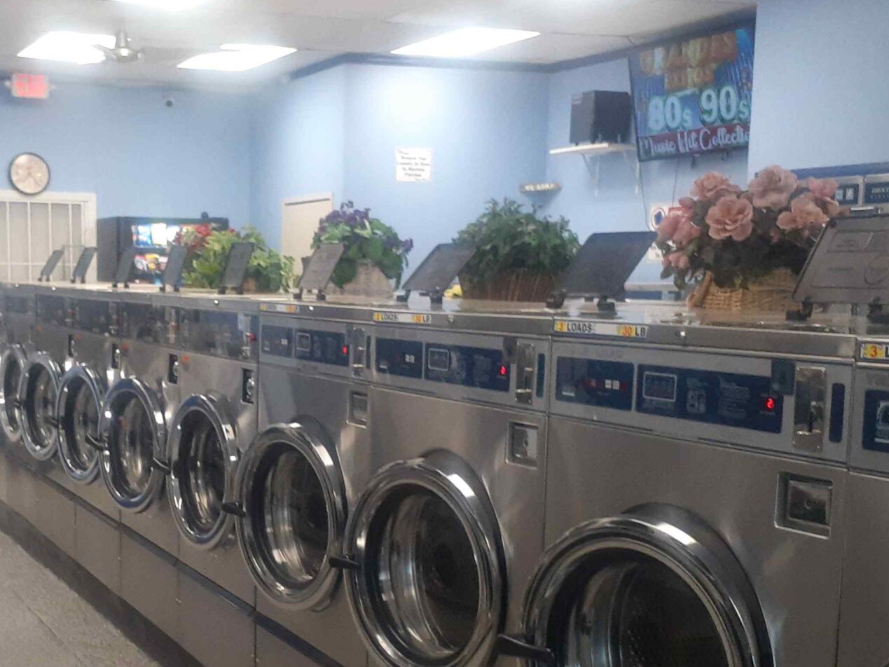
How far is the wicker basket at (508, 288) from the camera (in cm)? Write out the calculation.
Endpoints: (461, 284), (555, 287)
True size ≈ 21.8 cm
Size in pixels = √((555 - 461)² + (287 - 284)²) = 94 px
Focal length ≈ 1330 px
Depth = focal length × true size / size in pixels = 1330 × 21.8 / 94 = 308.4 cm
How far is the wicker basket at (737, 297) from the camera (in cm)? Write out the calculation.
Endpoints: (689, 294), (792, 291)
True size ≈ 19.1 cm
Size in pixels = √((792 - 689)² + (294 - 291)²) = 103 px
Depth = focal length × true size / size in pixels = 1330 × 19.1 / 103 = 246.6 cm
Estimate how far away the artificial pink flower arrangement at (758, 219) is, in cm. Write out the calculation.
Endpoints: (655, 235), (839, 213)
True size ≈ 33.9 cm
Size in pixels = √((839 - 655)² + (235 - 213)²) = 185 px
Depth = focal length × true size / size in pixels = 1330 × 33.9 / 185 = 243.7 cm
